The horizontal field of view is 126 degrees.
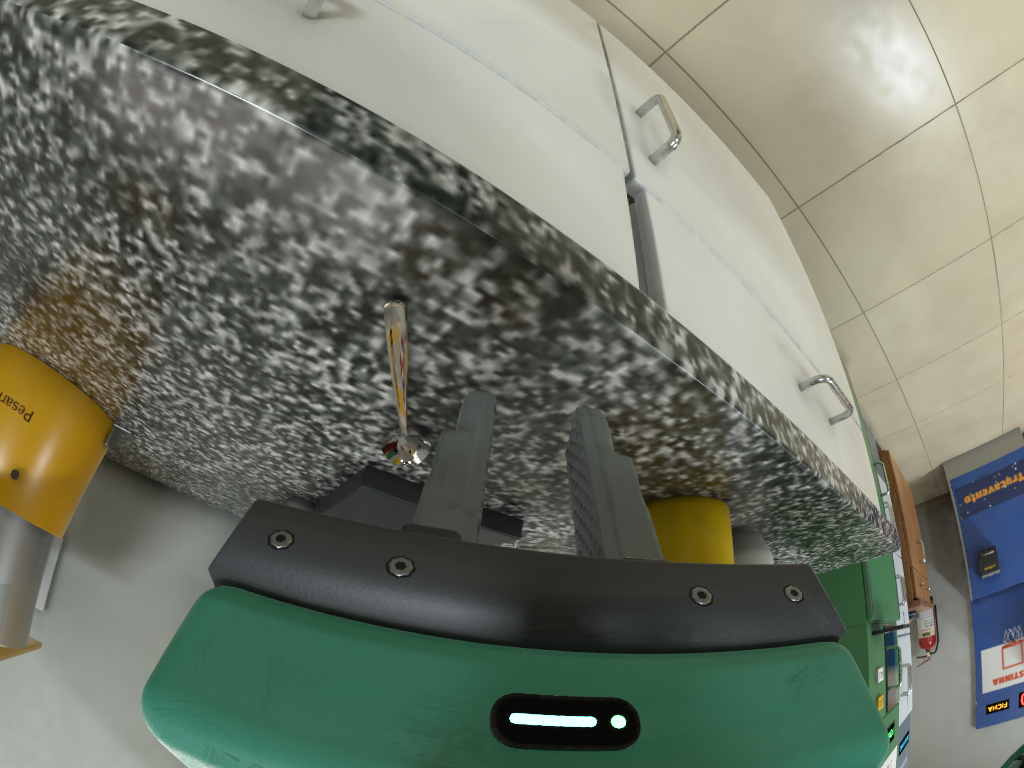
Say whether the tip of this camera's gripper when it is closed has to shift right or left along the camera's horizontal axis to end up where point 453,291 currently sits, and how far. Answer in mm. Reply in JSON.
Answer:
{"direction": "left", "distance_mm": 28}

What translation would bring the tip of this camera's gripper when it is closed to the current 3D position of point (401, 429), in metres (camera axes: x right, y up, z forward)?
(-0.063, -0.009, 0.066)

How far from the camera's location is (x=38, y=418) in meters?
0.248

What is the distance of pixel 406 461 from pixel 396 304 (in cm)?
13.7

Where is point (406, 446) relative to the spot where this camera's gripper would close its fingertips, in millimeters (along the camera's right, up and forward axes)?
(-70, -23, 108)

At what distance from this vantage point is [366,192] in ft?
0.431

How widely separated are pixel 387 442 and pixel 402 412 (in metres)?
0.047

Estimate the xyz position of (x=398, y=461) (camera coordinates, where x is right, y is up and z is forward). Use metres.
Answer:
(-0.069, -0.047, 0.276)

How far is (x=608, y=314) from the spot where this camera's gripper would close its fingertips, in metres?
0.049

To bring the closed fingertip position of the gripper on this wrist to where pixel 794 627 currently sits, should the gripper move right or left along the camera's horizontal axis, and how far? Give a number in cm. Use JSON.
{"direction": "right", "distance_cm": 4.2}

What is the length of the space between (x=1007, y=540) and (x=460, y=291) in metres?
3.249

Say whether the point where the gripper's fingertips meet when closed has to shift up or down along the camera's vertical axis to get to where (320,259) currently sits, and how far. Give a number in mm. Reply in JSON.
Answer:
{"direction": "up", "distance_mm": 60}

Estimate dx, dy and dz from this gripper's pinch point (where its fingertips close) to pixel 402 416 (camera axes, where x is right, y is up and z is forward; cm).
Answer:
(-6.1, -0.2, 5.8)

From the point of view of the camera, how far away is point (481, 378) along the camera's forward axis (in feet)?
0.687

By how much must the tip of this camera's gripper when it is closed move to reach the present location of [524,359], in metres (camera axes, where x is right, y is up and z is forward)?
(-0.002, 0.025, 0.030)

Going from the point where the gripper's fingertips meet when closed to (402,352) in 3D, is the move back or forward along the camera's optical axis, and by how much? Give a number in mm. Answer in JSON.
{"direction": "forward", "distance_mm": 28}

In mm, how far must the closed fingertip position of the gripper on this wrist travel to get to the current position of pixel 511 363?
41

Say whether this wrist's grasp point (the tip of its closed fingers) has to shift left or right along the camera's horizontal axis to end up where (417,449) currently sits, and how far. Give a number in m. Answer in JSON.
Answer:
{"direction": "left", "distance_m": 0.064}

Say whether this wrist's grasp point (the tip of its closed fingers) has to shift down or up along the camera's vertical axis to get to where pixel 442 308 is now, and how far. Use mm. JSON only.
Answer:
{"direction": "up", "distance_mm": 43}

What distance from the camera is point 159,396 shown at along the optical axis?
27.3cm
